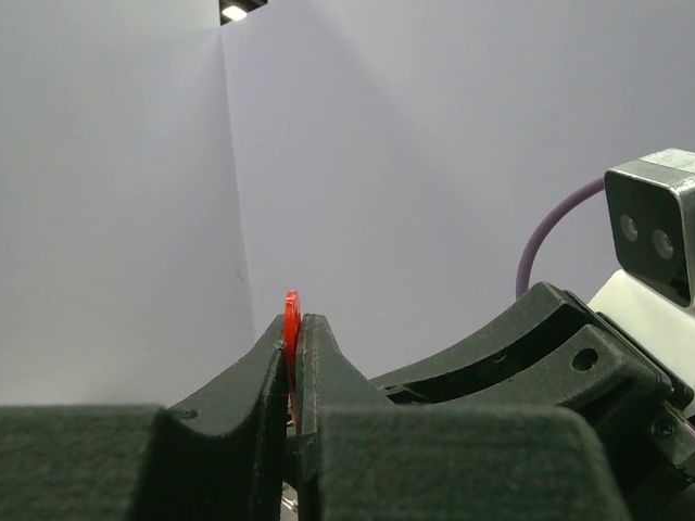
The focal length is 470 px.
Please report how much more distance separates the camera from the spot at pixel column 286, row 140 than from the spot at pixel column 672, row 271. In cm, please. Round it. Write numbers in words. Seventy-nine centimetres
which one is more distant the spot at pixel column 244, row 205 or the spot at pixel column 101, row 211 The spot at pixel column 244, row 205
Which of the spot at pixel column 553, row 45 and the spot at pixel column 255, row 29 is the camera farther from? The spot at pixel column 255, row 29
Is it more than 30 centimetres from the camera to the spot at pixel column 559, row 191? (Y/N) Y
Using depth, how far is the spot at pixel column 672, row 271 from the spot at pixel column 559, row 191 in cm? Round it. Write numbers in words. Sixty-two centimetres
